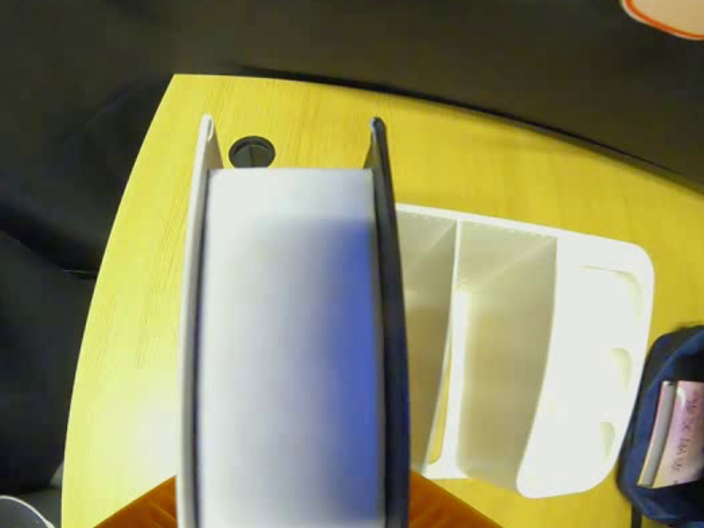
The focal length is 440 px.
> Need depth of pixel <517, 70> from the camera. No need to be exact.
15 in
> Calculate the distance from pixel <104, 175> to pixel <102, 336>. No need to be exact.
12 in
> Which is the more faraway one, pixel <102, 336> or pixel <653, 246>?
pixel <653, 246>
